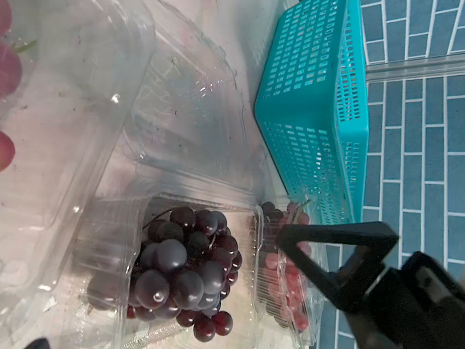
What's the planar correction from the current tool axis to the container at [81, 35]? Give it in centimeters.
You'd move 7.6 centimeters left and 6.4 centimeters up.
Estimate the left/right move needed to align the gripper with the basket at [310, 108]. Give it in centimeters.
11.1 centimeters right or so.
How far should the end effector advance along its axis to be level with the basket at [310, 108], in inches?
Still 10.6 inches.
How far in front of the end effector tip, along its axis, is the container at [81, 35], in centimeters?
13.6 centimeters forward.
